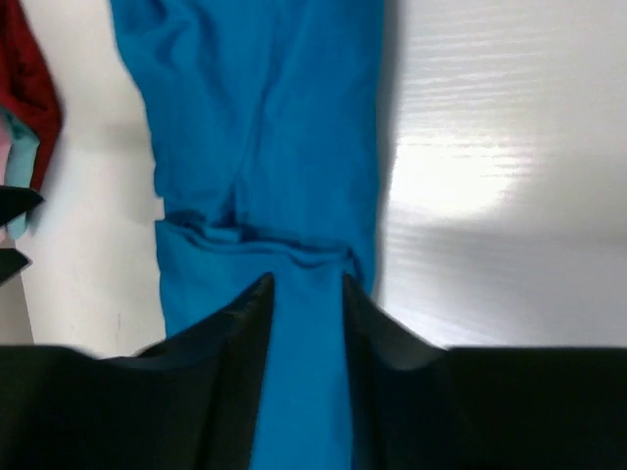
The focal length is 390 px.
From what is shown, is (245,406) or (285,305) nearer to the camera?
(245,406)

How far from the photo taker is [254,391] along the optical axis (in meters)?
0.099

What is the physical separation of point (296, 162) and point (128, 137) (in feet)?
0.675

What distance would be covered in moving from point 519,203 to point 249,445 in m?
0.145

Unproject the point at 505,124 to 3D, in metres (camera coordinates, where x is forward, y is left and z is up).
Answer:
(0.167, -0.080, 0.047)

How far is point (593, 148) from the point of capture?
15.0cm

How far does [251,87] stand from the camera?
23.7 centimetres

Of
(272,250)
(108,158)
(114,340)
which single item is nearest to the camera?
(272,250)

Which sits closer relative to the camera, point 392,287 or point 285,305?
point 392,287

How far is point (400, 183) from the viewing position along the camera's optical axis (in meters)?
0.201

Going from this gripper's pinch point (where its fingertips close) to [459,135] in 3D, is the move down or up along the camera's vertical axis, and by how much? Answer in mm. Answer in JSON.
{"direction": "up", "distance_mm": 64}

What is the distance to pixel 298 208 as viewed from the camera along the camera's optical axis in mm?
231

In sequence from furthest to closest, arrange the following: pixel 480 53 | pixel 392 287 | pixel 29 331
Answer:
pixel 29 331 > pixel 392 287 > pixel 480 53

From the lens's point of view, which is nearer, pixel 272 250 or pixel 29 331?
pixel 272 250

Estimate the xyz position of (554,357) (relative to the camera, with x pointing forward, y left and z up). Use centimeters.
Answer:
(3.3, -2.0, -1.1)

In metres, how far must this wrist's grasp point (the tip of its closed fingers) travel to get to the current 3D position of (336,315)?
0.084

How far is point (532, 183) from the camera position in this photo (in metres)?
0.165

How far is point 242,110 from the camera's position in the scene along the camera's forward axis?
24.4cm

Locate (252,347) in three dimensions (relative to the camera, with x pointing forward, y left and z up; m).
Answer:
(0.095, 0.017, -0.028)

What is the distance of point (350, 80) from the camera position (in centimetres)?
19.6

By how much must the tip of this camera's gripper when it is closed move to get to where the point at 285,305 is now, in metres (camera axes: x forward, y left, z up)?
(0.099, 0.018, -0.029)

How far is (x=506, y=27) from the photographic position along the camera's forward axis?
0.524 ft

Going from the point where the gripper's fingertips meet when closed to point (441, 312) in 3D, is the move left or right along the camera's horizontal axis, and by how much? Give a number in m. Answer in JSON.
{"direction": "right", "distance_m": 0.068}

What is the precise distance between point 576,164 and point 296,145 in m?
0.139

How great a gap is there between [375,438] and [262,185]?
199 mm

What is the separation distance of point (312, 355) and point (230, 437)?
0.569ft
